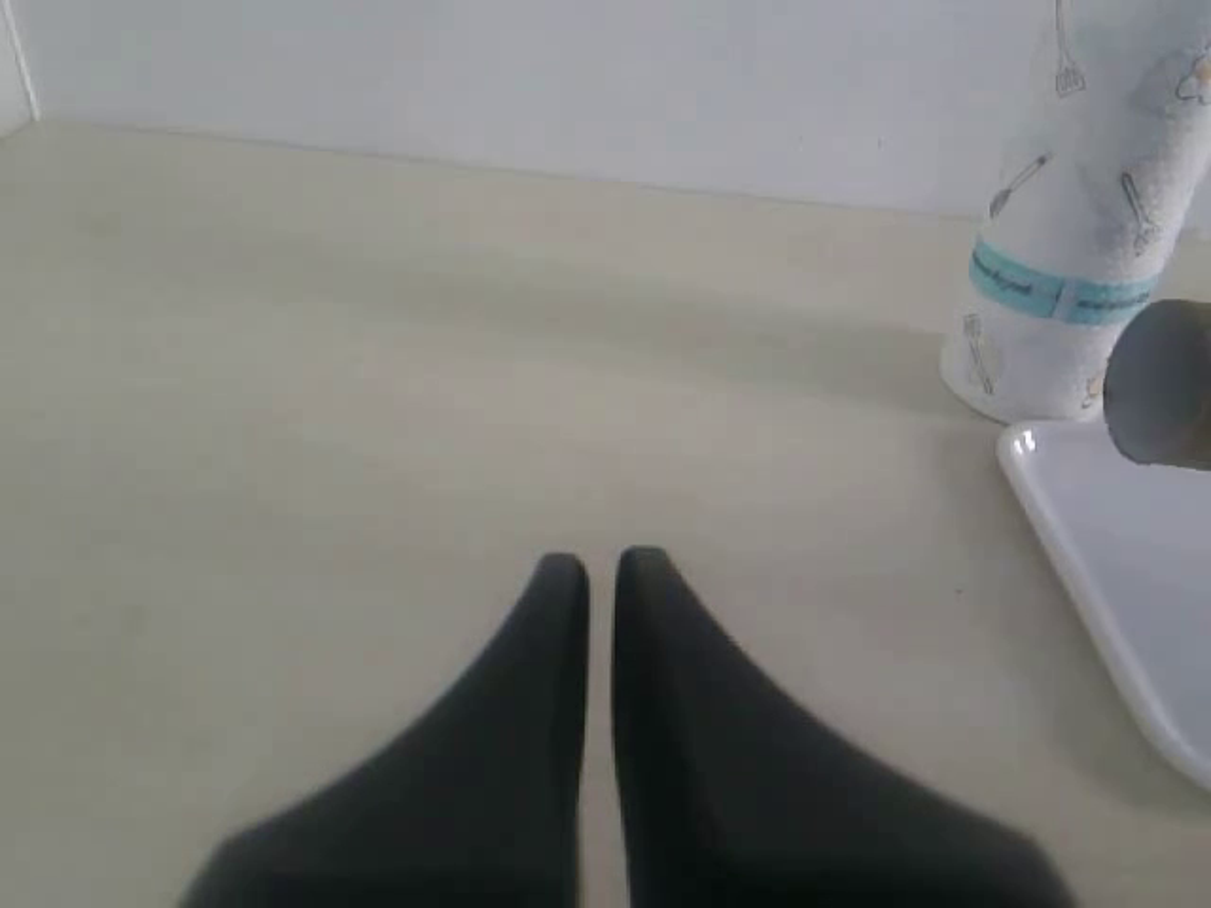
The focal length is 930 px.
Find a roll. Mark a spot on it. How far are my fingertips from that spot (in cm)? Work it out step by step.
Where the fingertips would meet: pixel (614, 660), depth ≈ 12.0 cm
Roll: pixel (1098, 227), depth ≈ 39.1 cm
Forward = object depth − fingertip depth = 39.1 − 12.0 = 27.1 cm
Right of the fingertips ≈ 20.5 cm
Down from the fingertips ≈ -10.8 cm
Straight-line distance = √(forward² + right² + down²) = √(27.1² + 20.5² + (-10.8)²) = 35.7 cm
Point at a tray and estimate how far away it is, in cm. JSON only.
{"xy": [1117, 570], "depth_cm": 35.4}
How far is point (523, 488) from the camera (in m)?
0.37
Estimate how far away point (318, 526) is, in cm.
34.6
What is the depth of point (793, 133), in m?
0.61
